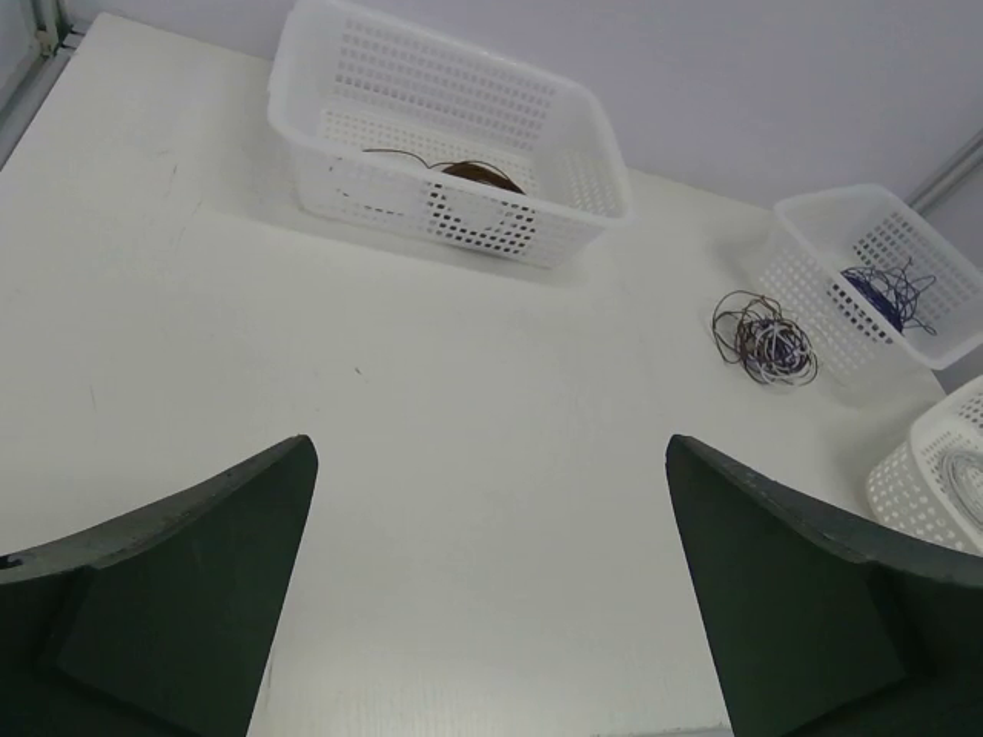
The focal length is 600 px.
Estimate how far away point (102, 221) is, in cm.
48.6
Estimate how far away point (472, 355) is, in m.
0.549
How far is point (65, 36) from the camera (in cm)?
63.3
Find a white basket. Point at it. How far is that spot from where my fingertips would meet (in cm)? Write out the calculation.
Where the fingertips would meet: at (488, 447), depth ≈ 14.9 cm
White basket: at (363, 80), depth ≈ 67.6 cm
Forward = object depth − fingertip depth = 67.6 − 14.9 = 52.7 cm
Right of the fingertips ≈ -14.8 cm
Down from the fingertips ≈ -35.3 cm
Distance = √(forward² + right² + down²) = √(52.7² + (-14.8)² + (-35.3)²) = 65.1 cm
